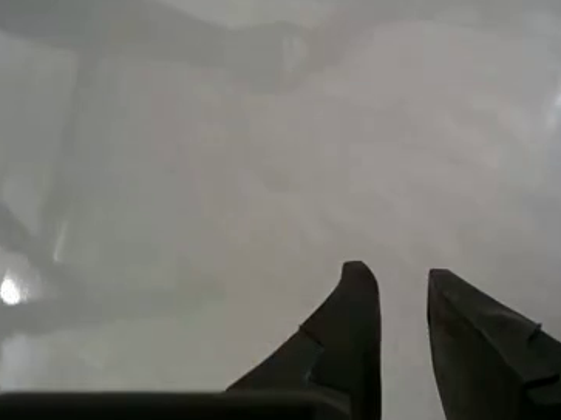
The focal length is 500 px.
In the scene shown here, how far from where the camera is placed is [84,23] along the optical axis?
28.5 centimetres

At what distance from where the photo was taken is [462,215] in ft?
0.487

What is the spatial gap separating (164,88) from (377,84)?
11.3 centimetres

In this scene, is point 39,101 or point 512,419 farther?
point 39,101

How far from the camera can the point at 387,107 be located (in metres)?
0.167

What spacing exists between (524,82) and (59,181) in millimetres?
247

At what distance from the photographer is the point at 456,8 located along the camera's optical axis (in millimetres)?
152

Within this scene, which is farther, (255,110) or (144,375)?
(144,375)

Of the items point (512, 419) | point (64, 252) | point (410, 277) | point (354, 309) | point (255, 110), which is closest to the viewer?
point (512, 419)

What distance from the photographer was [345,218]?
0.176 m

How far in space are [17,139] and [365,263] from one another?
24.8 centimetres

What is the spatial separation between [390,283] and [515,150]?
59 millimetres

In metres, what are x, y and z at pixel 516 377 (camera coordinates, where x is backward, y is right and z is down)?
(-0.058, 0.029, 0.021)

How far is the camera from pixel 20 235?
0.315 metres

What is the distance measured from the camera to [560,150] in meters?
0.131

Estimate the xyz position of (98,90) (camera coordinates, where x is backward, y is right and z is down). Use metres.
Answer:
(-0.274, -0.093, -0.062)

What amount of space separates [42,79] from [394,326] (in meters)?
0.255

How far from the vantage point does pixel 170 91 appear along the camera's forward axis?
23.8 centimetres

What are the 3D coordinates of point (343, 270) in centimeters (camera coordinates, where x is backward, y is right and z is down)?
(-17.4, 2.3, 2.1)

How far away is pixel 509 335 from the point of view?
0.069m

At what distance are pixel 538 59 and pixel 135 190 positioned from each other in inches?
7.36

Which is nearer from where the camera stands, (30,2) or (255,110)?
(255,110)

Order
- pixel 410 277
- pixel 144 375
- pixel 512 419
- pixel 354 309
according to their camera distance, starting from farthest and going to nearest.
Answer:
pixel 144 375 → pixel 410 277 → pixel 354 309 → pixel 512 419
